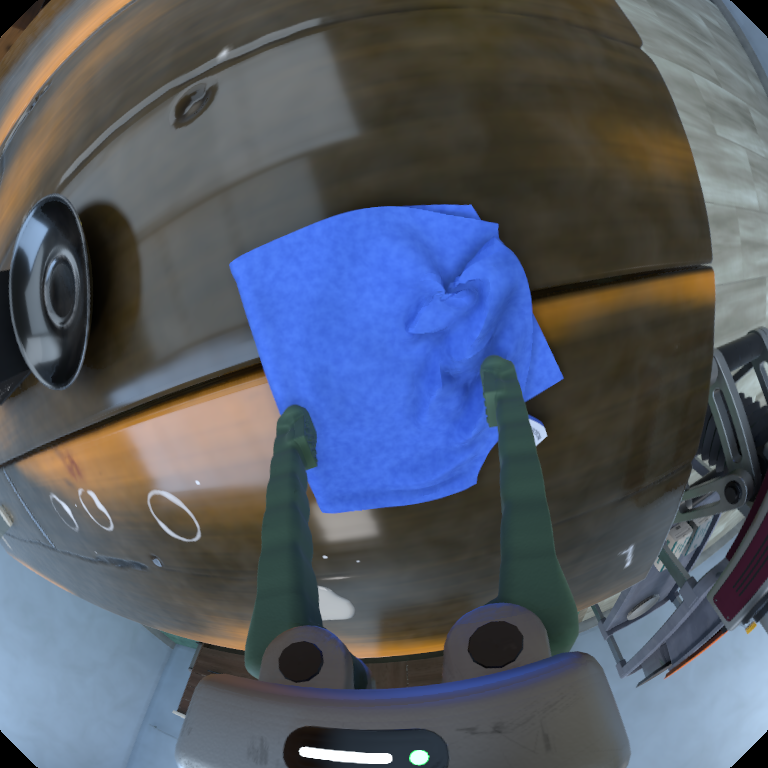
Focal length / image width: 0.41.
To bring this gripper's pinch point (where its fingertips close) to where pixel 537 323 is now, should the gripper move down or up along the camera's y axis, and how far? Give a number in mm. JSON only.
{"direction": "up", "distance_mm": 47}

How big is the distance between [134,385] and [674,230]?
18.22 inches

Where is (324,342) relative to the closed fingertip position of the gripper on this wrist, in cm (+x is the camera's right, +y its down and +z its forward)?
(-4.2, -3.4, 0.9)

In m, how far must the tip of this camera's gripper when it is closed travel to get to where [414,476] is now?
0.07

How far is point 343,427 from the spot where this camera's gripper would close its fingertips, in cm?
4.6

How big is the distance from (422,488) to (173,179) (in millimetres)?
289

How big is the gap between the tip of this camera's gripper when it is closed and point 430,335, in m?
0.04

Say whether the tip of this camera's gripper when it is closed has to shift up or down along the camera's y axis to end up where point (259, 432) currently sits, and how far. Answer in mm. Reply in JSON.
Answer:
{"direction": "down", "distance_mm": 27}

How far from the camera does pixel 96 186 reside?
142mm

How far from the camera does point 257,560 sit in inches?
10.51

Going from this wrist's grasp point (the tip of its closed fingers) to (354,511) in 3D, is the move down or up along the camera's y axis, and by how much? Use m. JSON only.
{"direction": "down", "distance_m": 0.094}

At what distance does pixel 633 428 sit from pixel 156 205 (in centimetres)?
41.9

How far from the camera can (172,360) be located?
0.640ft

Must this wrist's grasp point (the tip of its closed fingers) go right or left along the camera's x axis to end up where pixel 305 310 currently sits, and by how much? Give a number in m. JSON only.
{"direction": "left", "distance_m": 0.053}

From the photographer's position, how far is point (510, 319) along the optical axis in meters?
0.17

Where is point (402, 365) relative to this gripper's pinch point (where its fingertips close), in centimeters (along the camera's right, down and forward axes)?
(0.5, -2.0, 1.3)

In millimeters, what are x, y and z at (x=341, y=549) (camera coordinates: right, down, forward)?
(-39, 150, 254)

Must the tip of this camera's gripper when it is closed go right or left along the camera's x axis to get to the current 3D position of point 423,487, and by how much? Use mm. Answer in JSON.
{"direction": "right", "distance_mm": 22}

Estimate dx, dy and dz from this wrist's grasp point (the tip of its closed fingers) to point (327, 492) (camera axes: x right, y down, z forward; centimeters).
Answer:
(-4.8, 7.1, 4.3)

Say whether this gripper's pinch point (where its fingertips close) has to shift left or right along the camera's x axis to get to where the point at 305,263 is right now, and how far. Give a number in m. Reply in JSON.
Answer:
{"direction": "left", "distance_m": 0.052}
